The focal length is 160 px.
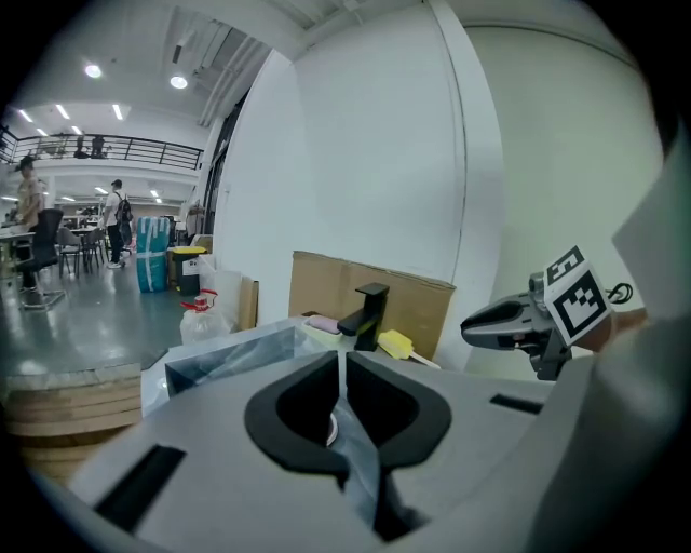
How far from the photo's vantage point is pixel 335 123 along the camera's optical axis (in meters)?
0.575

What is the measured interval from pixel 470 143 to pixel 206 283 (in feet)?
6.125

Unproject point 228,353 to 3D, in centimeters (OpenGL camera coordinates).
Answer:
(-26.5, -18.2, -30.3)

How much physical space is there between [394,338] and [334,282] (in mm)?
277

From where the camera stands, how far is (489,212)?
294 mm

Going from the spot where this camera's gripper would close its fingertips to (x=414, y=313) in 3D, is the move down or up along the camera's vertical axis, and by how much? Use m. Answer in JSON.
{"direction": "down", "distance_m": 0.050}

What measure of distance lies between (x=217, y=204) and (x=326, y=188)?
80.79 inches

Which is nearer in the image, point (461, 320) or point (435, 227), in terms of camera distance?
point (461, 320)

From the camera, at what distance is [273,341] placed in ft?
1.332

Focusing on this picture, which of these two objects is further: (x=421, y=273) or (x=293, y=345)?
(x=293, y=345)

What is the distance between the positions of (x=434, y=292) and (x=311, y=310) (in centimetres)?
46.0

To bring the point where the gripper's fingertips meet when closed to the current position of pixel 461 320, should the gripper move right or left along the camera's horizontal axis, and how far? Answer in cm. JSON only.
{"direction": "right", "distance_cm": 27.8}

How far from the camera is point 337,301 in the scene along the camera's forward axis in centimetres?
55.7

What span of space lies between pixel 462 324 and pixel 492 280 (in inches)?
7.53

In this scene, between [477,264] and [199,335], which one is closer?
[477,264]

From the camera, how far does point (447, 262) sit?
14.53 inches

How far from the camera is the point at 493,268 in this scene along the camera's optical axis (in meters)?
0.295

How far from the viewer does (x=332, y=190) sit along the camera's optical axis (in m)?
0.591

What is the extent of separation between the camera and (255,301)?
38.69 inches

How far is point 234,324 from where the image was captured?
106.7 cm

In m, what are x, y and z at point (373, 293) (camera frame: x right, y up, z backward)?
(0.055, -0.037, -0.309)

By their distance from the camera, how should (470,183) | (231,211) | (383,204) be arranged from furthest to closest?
(231,211), (383,204), (470,183)

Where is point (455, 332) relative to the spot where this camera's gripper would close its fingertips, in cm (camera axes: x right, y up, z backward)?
(26.8, -9.2, -23.7)

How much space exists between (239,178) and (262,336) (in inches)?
64.26

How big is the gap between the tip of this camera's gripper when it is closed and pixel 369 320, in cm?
21.8

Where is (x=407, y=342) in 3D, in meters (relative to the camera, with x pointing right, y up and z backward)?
(0.158, -0.173, -0.375)

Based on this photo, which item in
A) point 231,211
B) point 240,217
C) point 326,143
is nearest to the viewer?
point 326,143
